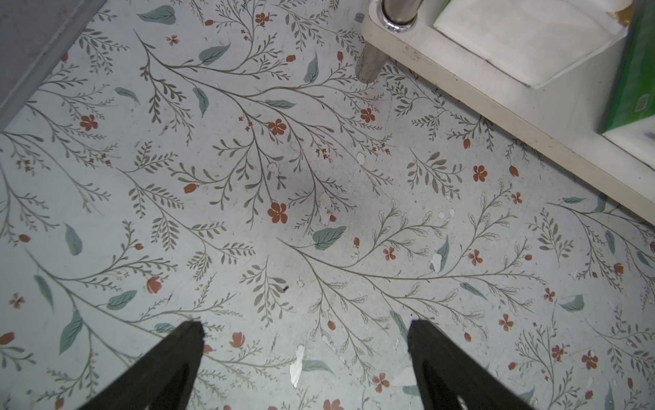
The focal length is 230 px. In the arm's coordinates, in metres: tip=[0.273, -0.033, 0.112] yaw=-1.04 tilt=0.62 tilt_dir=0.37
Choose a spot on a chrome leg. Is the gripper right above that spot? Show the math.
Chrome leg: at (369, 65)
Where the gripper would land: (298, 283)
Gap right in the image ≈ 0.063 m
Gap up in the image ≈ 0.181 m
Image right, in the arm's axes = (cos(yaw), sin(yaw)) = (cos(-1.04), sin(-1.04)) = (0.506, -0.862)
Image up, in the arm's axes = (-sin(yaw), cos(yaw)) = (0.862, 0.506)
Move = gap right × image right + gap up × image up = 0.063 × (0.506, -0.862) + 0.181 × (0.862, 0.506) = (0.188, 0.037) m
Target = tip + move = (0.273, -0.033) + (0.188, 0.037) = (0.461, 0.004) m
Distance to move = √(0.188² + 0.037²) = 0.192 m
Lined up (within 0.02 m)? 0.192 ≥ 0.02, so no
